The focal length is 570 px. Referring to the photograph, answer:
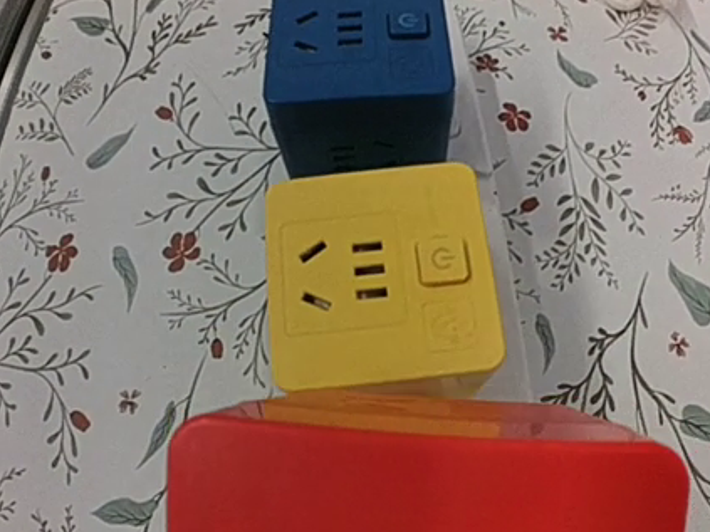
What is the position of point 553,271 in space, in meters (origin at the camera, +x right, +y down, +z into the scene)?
(0.085, 0.002, 0.238)

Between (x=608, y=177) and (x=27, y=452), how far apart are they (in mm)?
297

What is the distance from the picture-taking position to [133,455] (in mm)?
217

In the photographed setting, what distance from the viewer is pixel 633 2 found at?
288 millimetres

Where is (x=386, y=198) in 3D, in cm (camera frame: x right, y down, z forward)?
(0.8, -1.8, 15.3)

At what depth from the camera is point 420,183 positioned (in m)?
0.15

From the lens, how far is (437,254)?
0.14 meters

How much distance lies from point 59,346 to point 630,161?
282 mm

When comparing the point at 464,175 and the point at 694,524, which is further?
the point at 694,524

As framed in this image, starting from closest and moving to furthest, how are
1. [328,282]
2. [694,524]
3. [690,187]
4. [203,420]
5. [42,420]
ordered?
[203,420], [328,282], [694,524], [42,420], [690,187]

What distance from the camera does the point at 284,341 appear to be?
5.60 inches

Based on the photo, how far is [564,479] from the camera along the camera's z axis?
0.173 ft

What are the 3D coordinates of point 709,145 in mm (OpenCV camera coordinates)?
(186, -66, 259)

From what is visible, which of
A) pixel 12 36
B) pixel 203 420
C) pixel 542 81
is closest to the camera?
pixel 203 420

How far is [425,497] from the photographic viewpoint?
5.5cm

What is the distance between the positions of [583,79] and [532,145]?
55mm

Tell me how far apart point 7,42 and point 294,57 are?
0.877 feet

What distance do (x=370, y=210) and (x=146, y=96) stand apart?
18.5cm

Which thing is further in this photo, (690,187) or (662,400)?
(690,187)

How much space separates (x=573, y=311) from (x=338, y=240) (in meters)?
0.13

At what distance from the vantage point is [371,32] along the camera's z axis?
0.571 feet

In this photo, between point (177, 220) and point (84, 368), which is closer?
point (84, 368)

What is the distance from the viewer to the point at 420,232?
14.9cm
